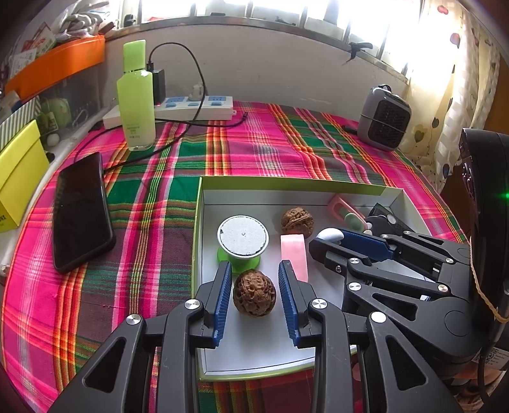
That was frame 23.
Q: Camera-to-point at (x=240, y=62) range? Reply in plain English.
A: The camera's distance to the point at (x=240, y=62) comes out to 40.4 centimetres.
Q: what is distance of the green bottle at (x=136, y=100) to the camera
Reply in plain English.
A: The camera's distance to the green bottle at (x=136, y=100) comes out to 18.7 centimetres.
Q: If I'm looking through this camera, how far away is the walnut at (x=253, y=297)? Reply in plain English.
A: The distance from the camera to the walnut at (x=253, y=297) is 10.6 centimetres.
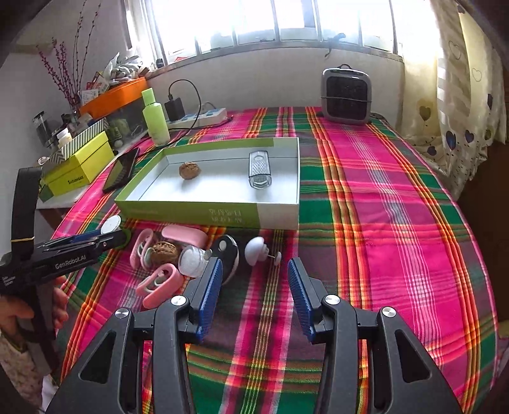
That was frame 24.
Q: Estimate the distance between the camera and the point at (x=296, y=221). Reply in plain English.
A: The camera sees the point at (x=296, y=221) at a depth of 18.3 centimetres.
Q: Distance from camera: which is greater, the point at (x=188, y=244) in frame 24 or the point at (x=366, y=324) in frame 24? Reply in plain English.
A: As for the point at (x=188, y=244) in frame 24 and the point at (x=366, y=324) in frame 24, the farther away is the point at (x=188, y=244) in frame 24.
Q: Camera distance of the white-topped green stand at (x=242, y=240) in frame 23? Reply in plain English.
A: Measured from the camera, the white-topped green stand at (x=242, y=240) in frame 23 is 12.5 centimetres away.
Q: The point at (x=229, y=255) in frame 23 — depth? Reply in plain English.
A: The z-distance from the camera to the point at (x=229, y=255) in frame 23 is 11.8 centimetres.
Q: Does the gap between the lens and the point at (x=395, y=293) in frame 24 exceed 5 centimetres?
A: yes
